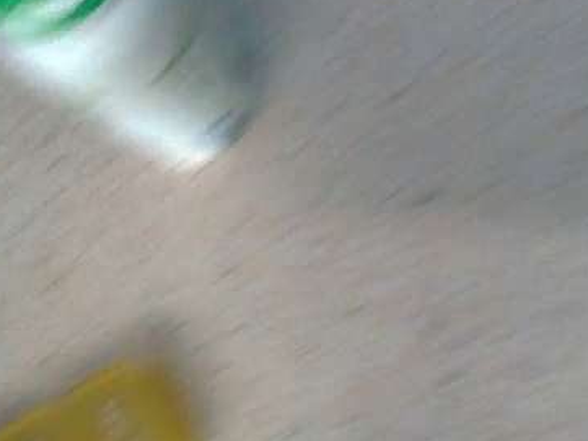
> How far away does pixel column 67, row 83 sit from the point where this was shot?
It's 16.7cm away.
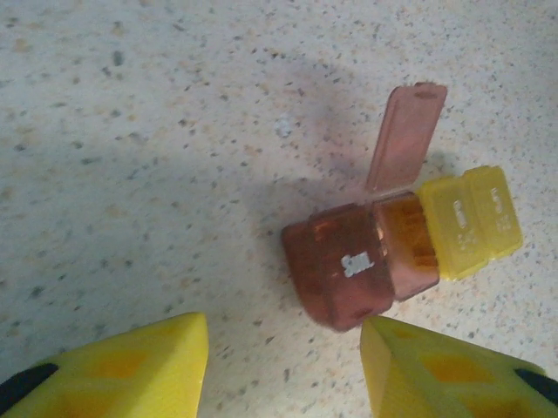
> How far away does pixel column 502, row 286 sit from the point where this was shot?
It's 18.5cm away.
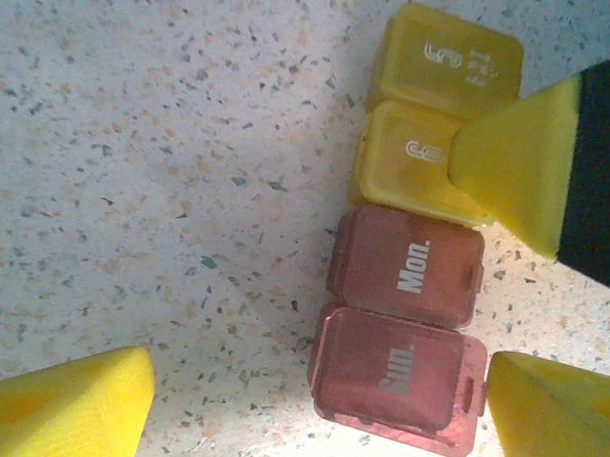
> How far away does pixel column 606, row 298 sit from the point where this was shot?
It's 14.2cm away.
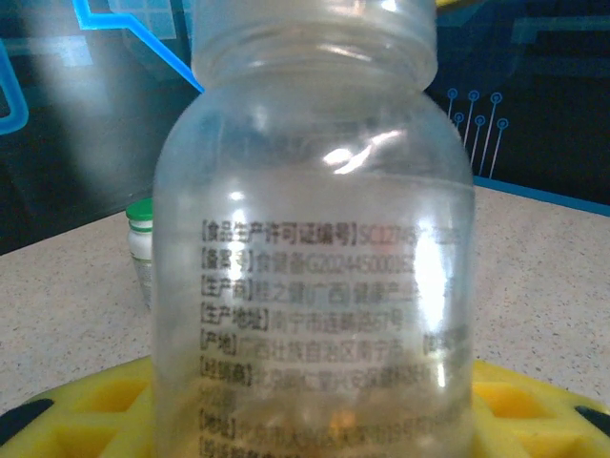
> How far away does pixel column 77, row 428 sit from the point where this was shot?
It's 5.8cm away.
